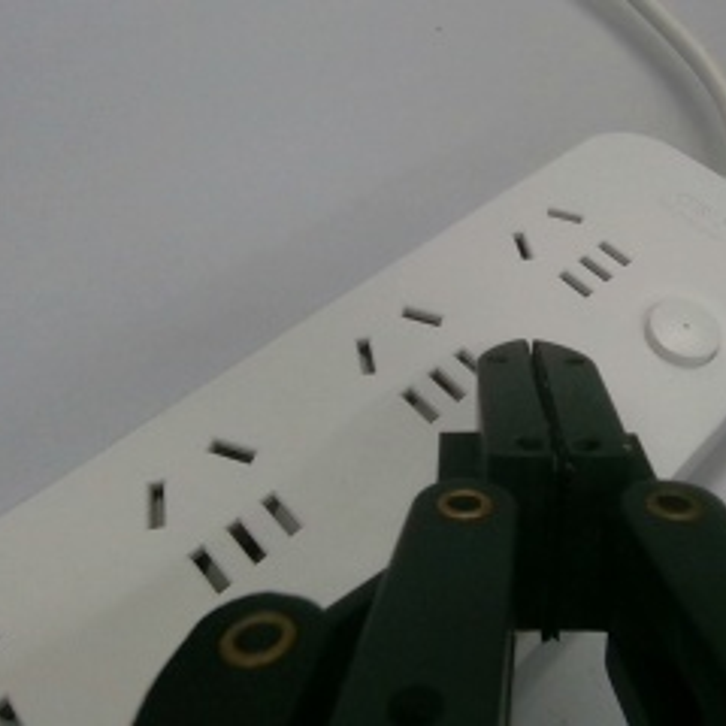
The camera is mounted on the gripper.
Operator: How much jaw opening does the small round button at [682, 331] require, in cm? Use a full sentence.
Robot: Measured across, the small round button at [682, 331] comes to 1.4 centimeters.
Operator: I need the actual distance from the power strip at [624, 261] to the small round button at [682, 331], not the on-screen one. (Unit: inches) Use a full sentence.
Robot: A string stretched from the power strip at [624, 261] to the small round button at [682, 331] would measure 0.8 inches.
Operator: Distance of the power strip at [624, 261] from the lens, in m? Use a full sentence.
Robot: From where the picture was taken, the power strip at [624, 261] is about 0.137 meters away.
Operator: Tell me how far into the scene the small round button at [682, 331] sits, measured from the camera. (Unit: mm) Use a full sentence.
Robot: Seen from the camera, the small round button at [682, 331] lies at a depth of 125 millimeters.
